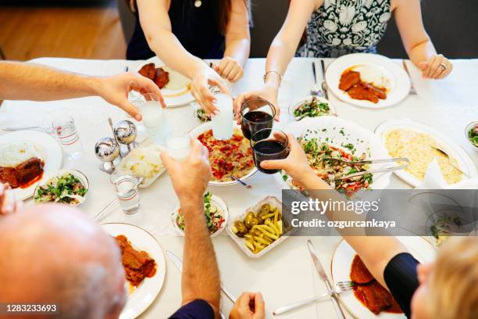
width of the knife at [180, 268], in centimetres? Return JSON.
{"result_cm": 2.3}
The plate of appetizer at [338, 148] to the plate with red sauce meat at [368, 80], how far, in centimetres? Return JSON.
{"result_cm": 36.4}
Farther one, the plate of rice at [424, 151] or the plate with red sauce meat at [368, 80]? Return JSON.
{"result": "plate with red sauce meat"}
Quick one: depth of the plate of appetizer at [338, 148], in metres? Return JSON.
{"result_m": 1.321}
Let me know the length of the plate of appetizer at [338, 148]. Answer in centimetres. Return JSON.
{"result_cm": 31.2}
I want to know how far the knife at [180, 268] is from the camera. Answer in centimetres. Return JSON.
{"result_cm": 114.2}
